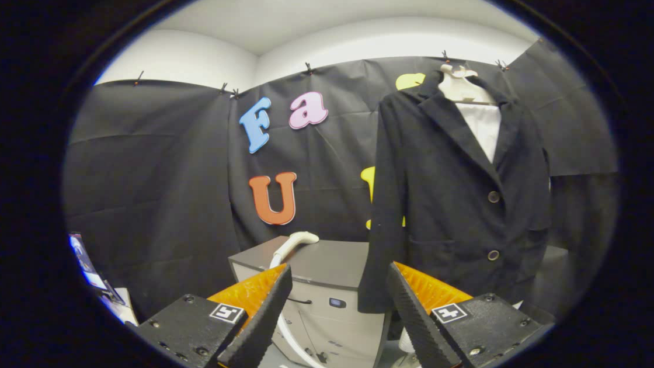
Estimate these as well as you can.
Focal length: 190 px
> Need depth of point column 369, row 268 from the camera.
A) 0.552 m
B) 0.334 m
B)
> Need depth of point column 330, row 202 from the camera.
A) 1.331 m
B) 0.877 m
B)
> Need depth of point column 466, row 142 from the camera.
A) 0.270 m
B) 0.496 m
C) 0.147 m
A)
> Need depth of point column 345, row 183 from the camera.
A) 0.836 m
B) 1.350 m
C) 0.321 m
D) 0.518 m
A)
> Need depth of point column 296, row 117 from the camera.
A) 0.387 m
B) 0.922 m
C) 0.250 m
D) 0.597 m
B)
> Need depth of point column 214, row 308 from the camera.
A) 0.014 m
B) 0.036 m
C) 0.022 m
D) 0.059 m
D)
